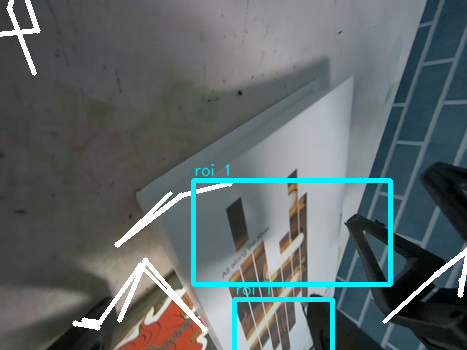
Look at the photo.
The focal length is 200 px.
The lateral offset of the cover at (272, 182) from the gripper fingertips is 0.033 m right.
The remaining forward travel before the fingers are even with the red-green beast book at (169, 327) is 0.008 m.
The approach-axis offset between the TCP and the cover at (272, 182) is 0.034 m.
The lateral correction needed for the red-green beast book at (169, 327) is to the left.
